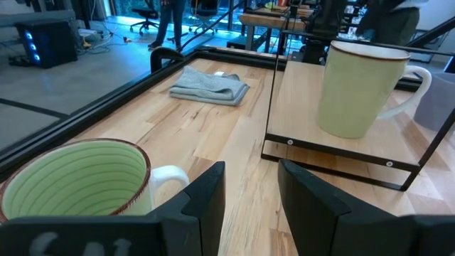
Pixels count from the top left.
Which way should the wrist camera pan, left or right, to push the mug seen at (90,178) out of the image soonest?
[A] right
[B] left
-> [A] right
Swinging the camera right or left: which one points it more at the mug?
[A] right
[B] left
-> [B] left
